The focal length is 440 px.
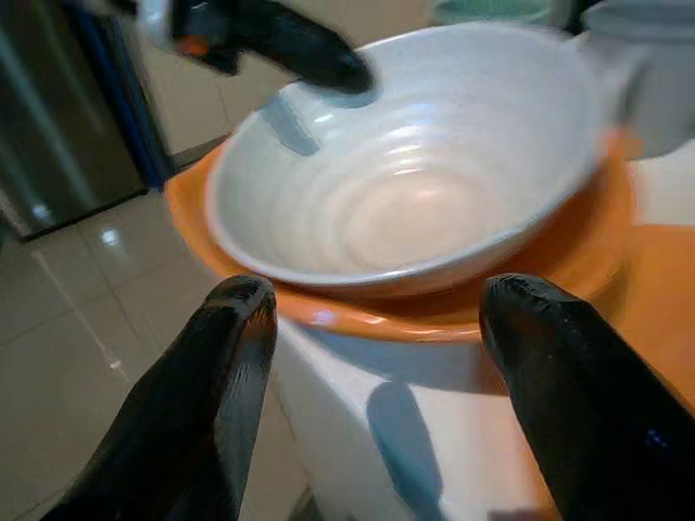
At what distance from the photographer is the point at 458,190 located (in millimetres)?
218

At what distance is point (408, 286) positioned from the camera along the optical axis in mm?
142

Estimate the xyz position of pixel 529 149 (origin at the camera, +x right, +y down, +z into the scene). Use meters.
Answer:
(0.081, -0.047, 0.195)

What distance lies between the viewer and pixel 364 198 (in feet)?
0.756

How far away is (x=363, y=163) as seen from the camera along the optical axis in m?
0.239

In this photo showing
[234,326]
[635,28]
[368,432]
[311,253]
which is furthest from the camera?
[635,28]

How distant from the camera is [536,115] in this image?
0.192 meters

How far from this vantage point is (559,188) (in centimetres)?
13.7

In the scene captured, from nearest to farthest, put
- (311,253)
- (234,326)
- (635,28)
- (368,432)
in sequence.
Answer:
1. (234,326)
2. (368,432)
3. (311,253)
4. (635,28)

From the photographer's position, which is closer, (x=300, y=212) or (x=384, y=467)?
(x=384, y=467)

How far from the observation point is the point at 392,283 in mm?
137

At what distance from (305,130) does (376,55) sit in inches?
2.19

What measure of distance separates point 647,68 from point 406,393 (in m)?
0.231

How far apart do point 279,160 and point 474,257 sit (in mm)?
126

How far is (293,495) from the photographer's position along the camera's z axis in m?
0.863

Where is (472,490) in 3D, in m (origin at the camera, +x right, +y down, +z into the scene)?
(0.042, 0.078, 0.146)

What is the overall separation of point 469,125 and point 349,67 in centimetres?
6.7

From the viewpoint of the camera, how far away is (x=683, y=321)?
6.89 inches

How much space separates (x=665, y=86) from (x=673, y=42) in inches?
0.91

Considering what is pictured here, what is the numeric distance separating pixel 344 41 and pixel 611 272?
15.3cm

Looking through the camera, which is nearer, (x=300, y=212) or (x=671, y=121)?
(x=300, y=212)

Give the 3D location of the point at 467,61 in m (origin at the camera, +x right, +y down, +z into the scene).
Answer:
(0.060, -0.096, 0.218)

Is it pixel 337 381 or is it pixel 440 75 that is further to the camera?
pixel 440 75
